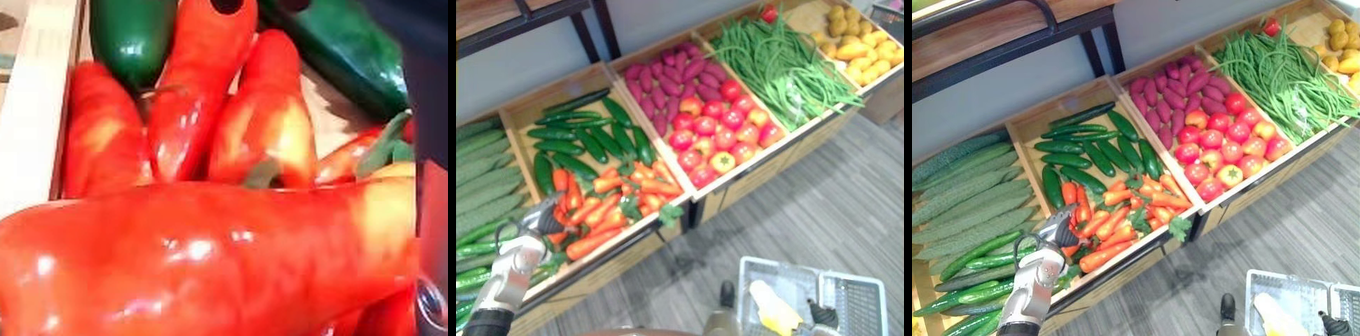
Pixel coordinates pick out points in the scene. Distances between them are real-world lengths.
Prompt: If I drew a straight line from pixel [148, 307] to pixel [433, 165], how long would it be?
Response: The distance is about 66 millimeters.

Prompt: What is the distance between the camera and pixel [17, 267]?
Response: Close to 103 millimeters.

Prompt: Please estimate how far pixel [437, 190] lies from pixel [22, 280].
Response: 82 millimeters

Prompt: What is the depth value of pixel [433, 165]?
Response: Approximately 62 millimeters.

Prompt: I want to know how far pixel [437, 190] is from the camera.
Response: Pixel [437, 190] sits about 64 millimeters away.

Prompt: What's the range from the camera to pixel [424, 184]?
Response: About 67 millimeters.

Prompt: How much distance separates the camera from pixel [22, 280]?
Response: It's about 102 millimeters away.

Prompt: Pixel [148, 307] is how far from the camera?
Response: Approximately 102 millimeters.

